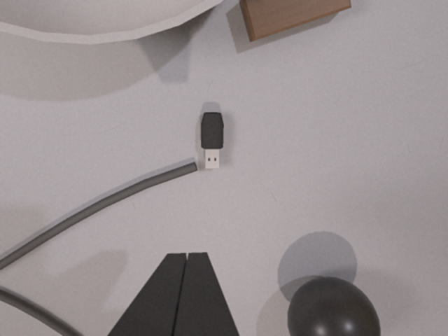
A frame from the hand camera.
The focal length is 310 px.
### Estimate the true distance between the block at [284, 14] and the plug at [212, 138]. Round it.
I get 3 inches.

### If I'm looking through this camera, how far away is point [16, 177]? Round it.
7 inches or so.

### Distance of the block at [284, 14] from the lens? Round it.
Around 6 inches.

### Where along the depth axis is the ball at [332, 310], counting from the camera? Round it.
Roughly 7 inches.

### Looking at this photo, what's the depth of the plug at [212, 138]? Round it.
Maybe 7 inches.

